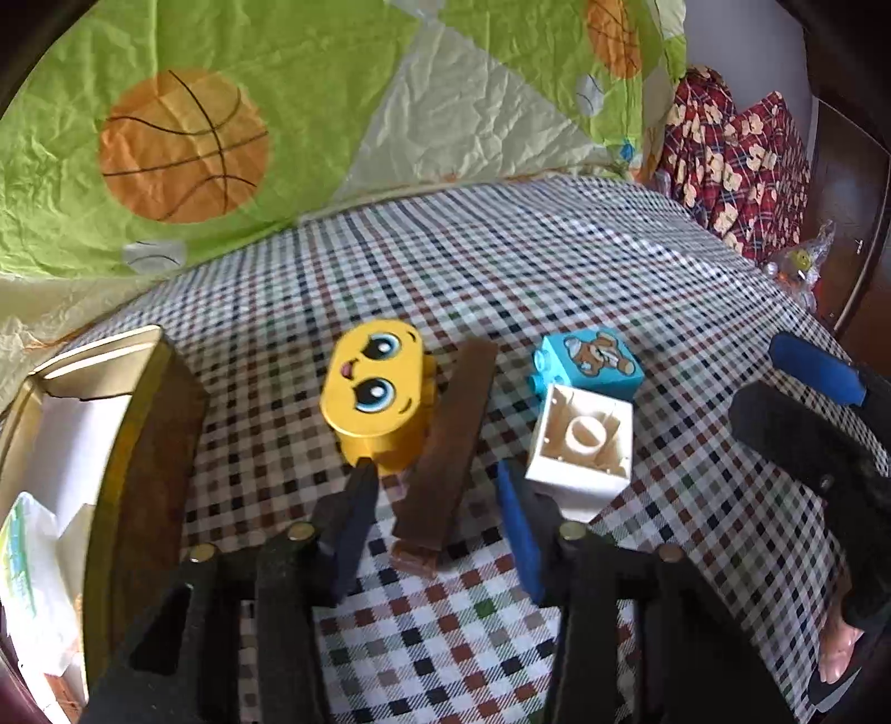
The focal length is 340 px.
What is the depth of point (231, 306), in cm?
22.1
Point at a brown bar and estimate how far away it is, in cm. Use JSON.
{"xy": [437, 478], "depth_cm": 10.9}
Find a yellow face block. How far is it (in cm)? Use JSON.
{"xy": [376, 395], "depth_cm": 12.3}
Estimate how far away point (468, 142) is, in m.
0.303
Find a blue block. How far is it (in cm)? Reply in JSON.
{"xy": [592, 360], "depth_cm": 13.2}
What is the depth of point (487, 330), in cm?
19.0
